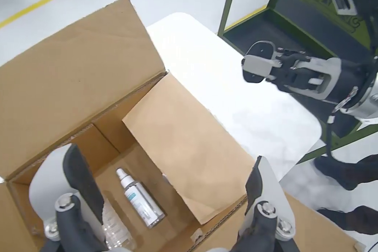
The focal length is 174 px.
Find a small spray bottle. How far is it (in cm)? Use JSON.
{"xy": [139, 200], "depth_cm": 34.9}
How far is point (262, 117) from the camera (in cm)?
45.0
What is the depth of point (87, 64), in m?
0.253
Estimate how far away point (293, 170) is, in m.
1.042
